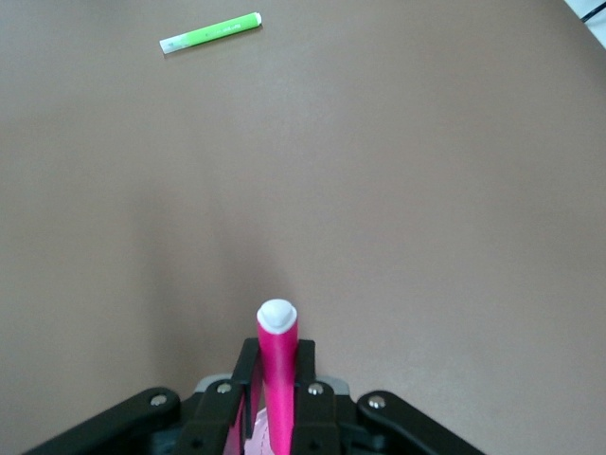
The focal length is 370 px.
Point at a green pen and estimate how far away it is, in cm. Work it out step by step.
Position in the image: (251, 21)
Edges: (162, 47), (261, 18)
Size in the image = sqrt((261 - 162)**2 + (47 - 18)**2) = 103 px
Actual size ~ 13.0 cm
Depth = focal length * actual size / size in the image = 370 * 13.0 / 103 = 46.7 cm
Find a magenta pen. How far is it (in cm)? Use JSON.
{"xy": [276, 315], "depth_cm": 14.3}
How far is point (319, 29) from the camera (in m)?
0.459
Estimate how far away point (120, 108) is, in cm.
43.1
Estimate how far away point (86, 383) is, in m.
0.324
